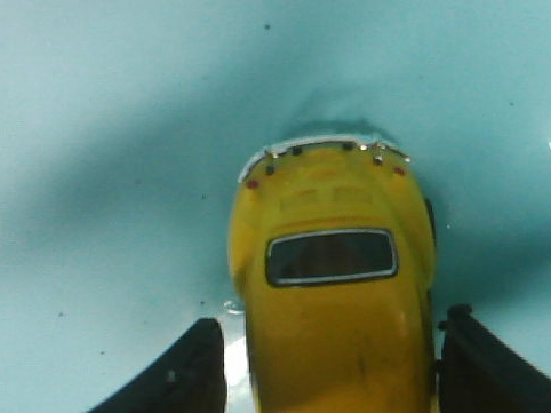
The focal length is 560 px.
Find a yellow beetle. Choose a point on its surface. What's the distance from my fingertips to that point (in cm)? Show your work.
Where the fingertips would meet: at (325, 384), depth ≈ 11.6 cm
Yellow beetle: at (333, 253), depth ≈ 11.0 cm
Ahead = object depth - fingertip depth = 11.0 - 11.6 = -0.6 cm
Right of the fingertips ≈ 0.1 cm
Down from the fingertips ≈ -2.7 cm
Straight-line distance = sqrt(ahead^2 + right^2 + down^2) = sqrt((-0.6)^2 + 0.1^2 + (-2.7)^2) = 2.8 cm
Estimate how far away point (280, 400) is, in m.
0.108
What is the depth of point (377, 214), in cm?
11.3
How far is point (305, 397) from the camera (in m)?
0.107
